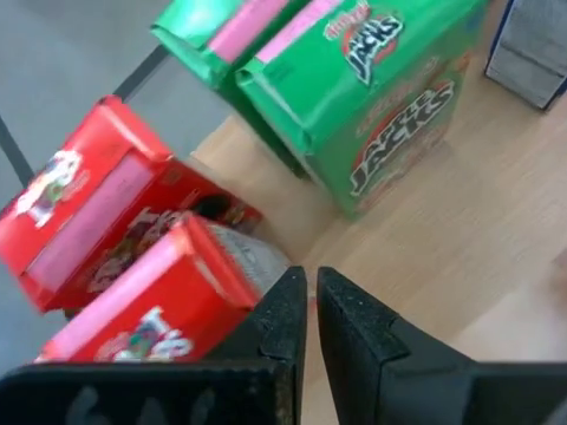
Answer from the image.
Point [522, 59] or point [221, 329], which one's closer?
point [221, 329]

What's the range from the camera to point [194, 122]?
144.8 cm

distance camera point [364, 243]
22.3 cm

How far off is point [152, 104] from whoever took this picture?
151.7 cm

Tell me the distance from the camera to point [551, 358].
30.8 cm

For this image, determine the depth of point [21, 302].
150.7 cm

How far from point [522, 59] is point [194, 122]?
136.7 cm

Calculate the distance from point [551, 358] to point [221, 329].
31.6 cm

